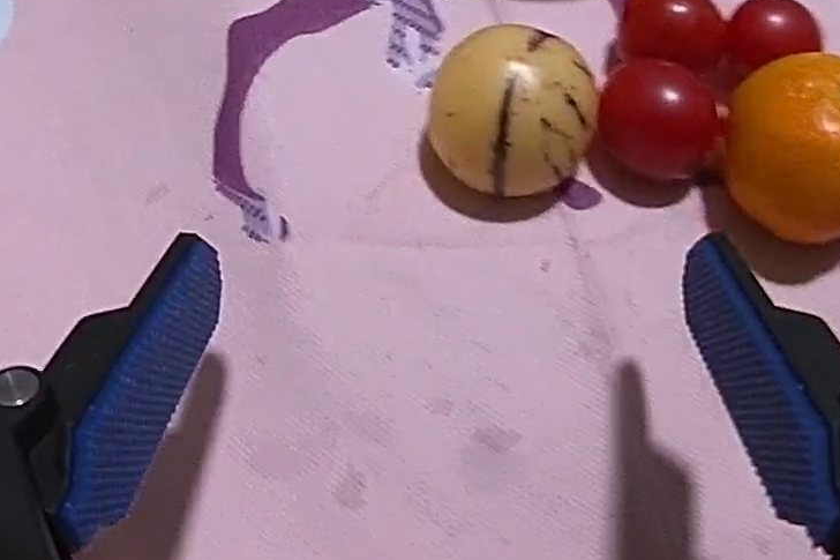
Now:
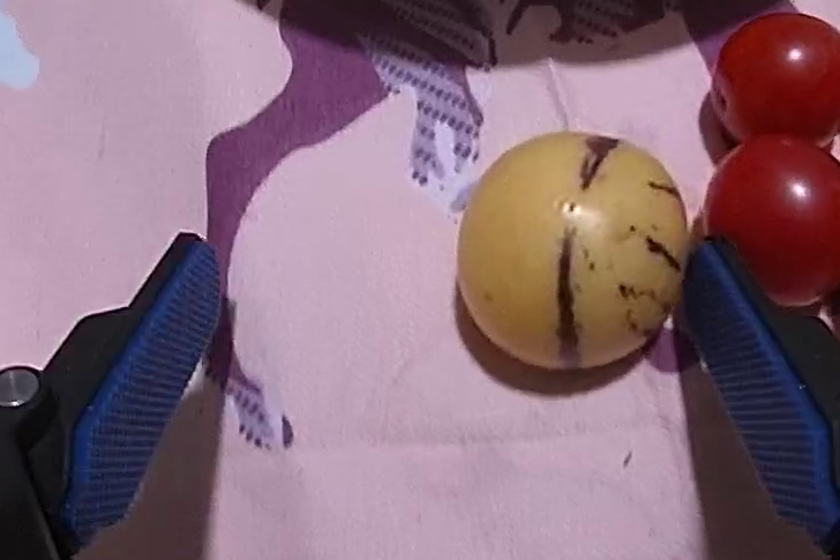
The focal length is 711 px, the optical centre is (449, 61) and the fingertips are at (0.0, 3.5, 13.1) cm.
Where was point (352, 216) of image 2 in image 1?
[340, 82]
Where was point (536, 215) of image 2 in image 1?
[488, 63]
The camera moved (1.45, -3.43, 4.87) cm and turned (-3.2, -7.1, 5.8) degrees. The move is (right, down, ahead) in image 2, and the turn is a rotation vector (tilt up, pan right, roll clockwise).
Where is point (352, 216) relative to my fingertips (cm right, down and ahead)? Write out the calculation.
Same point in image 1: (340, 82)
Lens distortion: small
With the camera's turn undone = (340, 82) rotated by (3.2, 7.1, -5.8) degrees = (429, 49)
Shift in y = 49 − 216 = -167 px
Pixels from centre = 49 − 61 = -12 px
Depth = (focal length × move down − pixels from centre × move ahead) / shift = (711 × (-3.43) − (-12) × 4.87) / (-167) = (-2438.73 − (-58.44)) / (-167) = -2380.29 / (-167) = 14.3 cm
Right of the camera = (x − centre x) × depth / focal length = (352 − 449) × 14.3 / 711 = -2.0 cm
Down from the camera = (y − centre y) × depth / focal length = (216 − 61) × 14.3 / 711 = 3.1 cm
Offset = (right, down, depth) − fingertips = (-2.0, 3.1, 14.3) − (0.0, 3.5, 13.1) = (-2.0, -0.4, 1.2) cm
Between the fingers? maybe
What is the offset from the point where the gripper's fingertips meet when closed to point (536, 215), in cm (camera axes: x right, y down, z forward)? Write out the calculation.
Same point in image 1: (488, 63)
Lens distortion: small
With the camera's turn undone = (488, 63) rotated by (3.2, 7.1, -5.8) degrees = (575, 14)
Shift in y = 14 − 215 = -201 px
Pixels from centre = 14 − 61 = -47 px
Depth = (focal length × move down − pixels from centre × move ahead) / shift = (711 × (-3.43) − (-47) × 4.87) / (-201) = (-2438.73 − (-228.89)) / (-201) = -2209.84 / (-201) = 11.0 cm
Right of the camera = (x − centre x) × depth / focal length = (536 − 449) × 11.0 / 711 = 1.3 cm
Down from the camera = (y − centre y) × depth / focal length = (215 − 61) × 11.0 / 711 = 2.4 cm
Offset = (right, down, depth) − fingertips = (1.3, 2.4, 11.0) − (0.0, 3.5, 13.1) = (1.3, -1.1, -2.1) cm
Between the fingers? maybe
